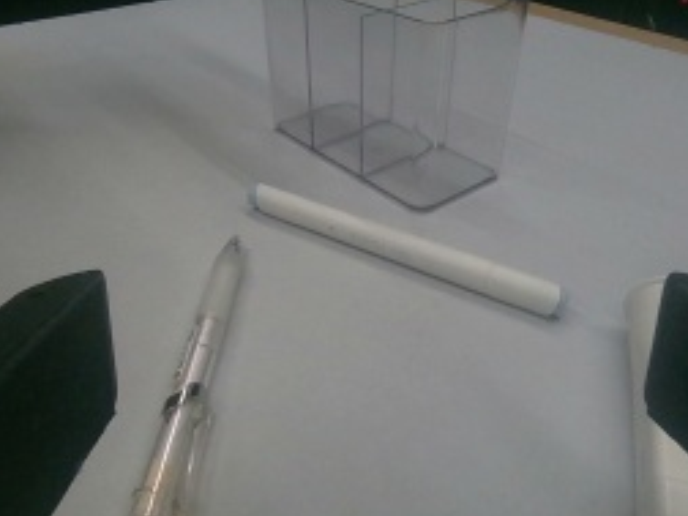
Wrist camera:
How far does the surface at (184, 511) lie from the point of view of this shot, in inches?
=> approx. 6.3 in
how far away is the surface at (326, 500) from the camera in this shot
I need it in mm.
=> approx. 164 mm
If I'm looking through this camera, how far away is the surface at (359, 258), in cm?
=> approx. 25.3 cm
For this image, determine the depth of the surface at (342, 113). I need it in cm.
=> approx. 29.1 cm
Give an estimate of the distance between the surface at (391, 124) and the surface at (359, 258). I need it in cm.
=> approx. 6.2 cm
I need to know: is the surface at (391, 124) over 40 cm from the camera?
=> no
